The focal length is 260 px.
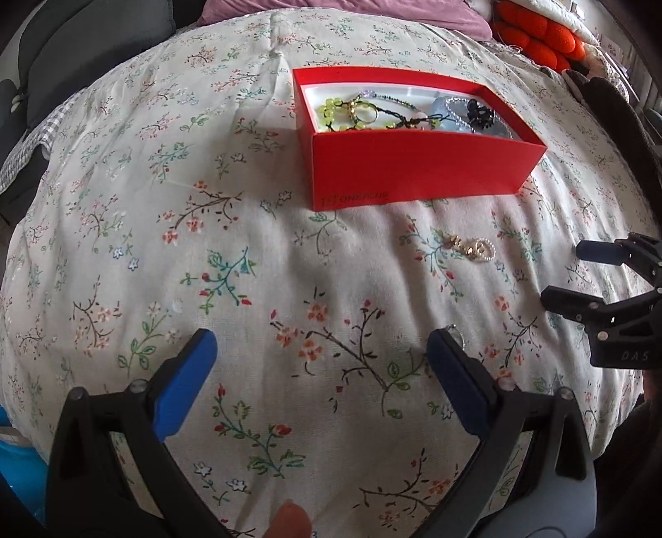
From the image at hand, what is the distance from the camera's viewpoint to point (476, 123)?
0.15m

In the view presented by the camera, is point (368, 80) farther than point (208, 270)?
Yes

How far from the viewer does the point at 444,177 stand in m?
0.14

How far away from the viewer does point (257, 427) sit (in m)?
0.10

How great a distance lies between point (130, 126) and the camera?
21.4 cm

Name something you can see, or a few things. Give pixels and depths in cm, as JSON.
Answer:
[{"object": "floral bedspread", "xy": [248, 269], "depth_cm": 13.3}]

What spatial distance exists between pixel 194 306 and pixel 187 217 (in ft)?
0.20

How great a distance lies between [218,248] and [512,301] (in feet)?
0.60

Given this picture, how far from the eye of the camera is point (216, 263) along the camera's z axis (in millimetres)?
133

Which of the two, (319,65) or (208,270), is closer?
(208,270)

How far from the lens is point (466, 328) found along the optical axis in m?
0.12

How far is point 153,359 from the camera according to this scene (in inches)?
4.09

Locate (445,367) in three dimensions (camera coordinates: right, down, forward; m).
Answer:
(0.052, 0.044, 0.089)

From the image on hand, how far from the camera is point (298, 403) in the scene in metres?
0.10

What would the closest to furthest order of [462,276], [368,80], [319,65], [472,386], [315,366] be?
[472,386], [315,366], [462,276], [368,80], [319,65]

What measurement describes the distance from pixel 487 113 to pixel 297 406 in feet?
0.76

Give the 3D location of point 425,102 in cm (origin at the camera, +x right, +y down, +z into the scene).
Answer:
(8.2, -12.4, 15.9)

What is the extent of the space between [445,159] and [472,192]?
0.171ft
